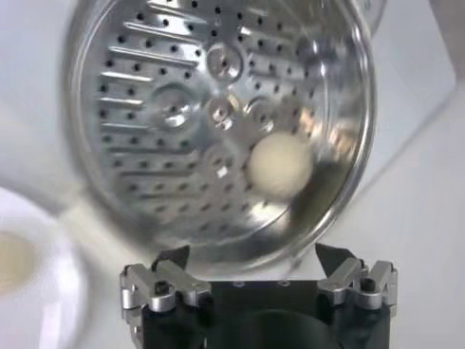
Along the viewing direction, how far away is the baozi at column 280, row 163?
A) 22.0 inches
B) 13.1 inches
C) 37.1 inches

B)

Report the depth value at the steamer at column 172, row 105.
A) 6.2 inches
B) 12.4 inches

B)

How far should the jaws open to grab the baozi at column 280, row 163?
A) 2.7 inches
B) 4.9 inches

A)

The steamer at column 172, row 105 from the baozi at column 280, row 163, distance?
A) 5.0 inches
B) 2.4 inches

A)

